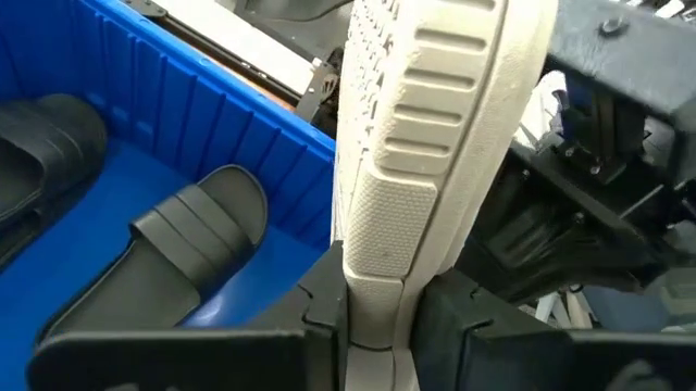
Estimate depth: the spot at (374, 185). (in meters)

It's 0.071 m away.

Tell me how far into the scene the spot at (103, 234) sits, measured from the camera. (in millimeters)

That's 413 mm.

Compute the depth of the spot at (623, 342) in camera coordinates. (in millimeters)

35 mm, roughly.

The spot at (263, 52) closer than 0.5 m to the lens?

no

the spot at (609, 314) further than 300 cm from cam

no

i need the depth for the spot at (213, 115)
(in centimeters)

37.9 cm from the camera.

